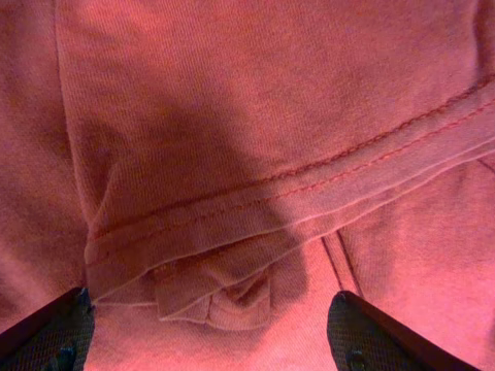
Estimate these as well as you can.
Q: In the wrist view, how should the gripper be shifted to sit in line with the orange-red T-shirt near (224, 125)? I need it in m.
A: right: 0.004 metres / up: 0.045 metres
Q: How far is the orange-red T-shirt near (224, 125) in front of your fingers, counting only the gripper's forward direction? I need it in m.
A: 0.028 metres
